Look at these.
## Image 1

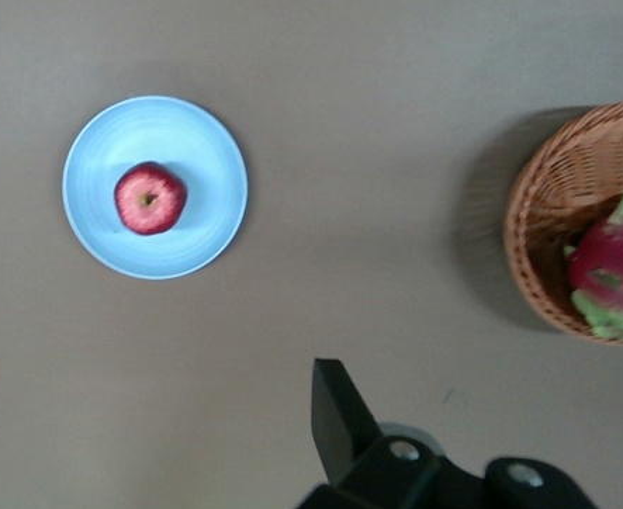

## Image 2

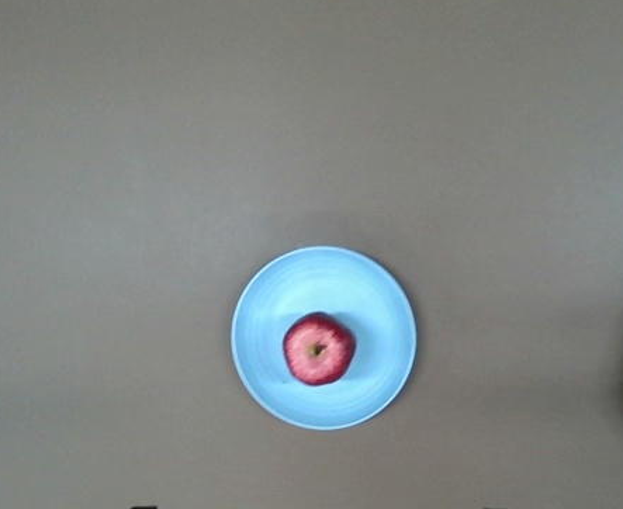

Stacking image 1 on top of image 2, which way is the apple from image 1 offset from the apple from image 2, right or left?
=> Left.
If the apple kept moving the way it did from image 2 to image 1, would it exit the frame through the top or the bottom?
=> The top.
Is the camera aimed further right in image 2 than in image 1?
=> No.
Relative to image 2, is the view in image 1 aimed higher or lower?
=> Lower.
